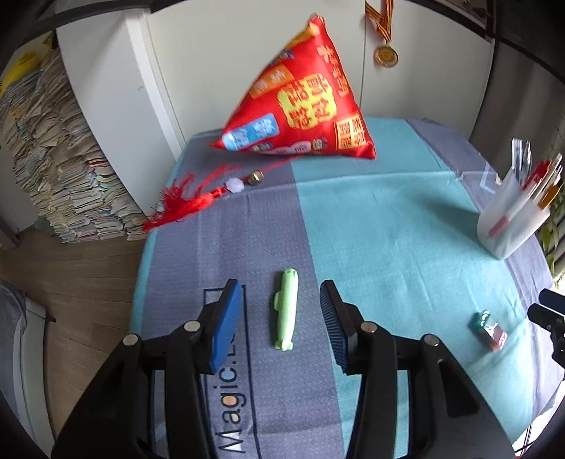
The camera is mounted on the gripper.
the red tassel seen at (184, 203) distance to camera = 24.1 centimeters.
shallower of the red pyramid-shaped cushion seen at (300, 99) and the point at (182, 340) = The point at (182, 340).
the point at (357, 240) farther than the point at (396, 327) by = 5.2 centimeters.
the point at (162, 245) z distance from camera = 21.3 centimeters.
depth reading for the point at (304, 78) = 18.7 centimeters.
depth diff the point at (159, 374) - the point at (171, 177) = -15.0 centimeters.
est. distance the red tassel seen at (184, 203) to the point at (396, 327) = 25.8 centimeters.
